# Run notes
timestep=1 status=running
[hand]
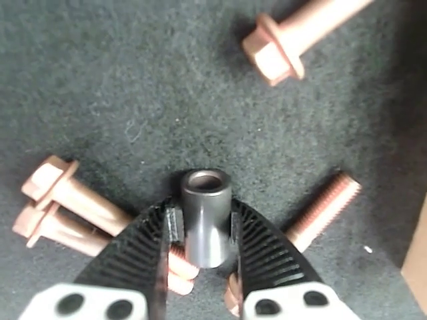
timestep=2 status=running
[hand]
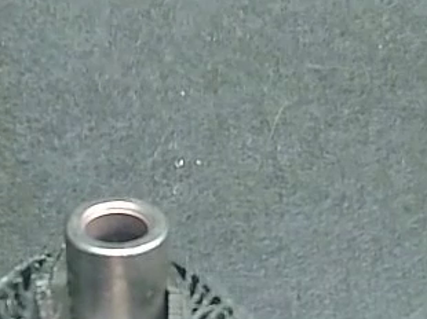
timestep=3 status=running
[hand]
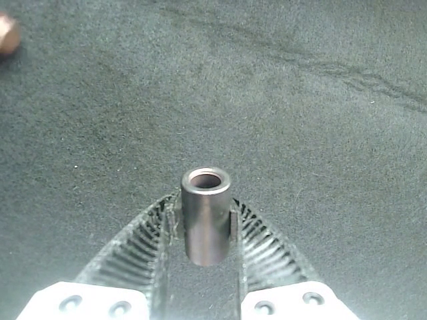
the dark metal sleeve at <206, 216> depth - 4.4 in
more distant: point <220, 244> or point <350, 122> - point <350, 122>
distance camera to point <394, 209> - 8.8 in
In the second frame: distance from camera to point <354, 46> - 7.9 in
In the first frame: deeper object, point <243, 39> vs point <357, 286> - point <357, 286>
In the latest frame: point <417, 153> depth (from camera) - 9.1 in
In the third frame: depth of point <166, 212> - 4.4 in
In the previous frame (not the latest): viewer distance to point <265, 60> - 7.5 in
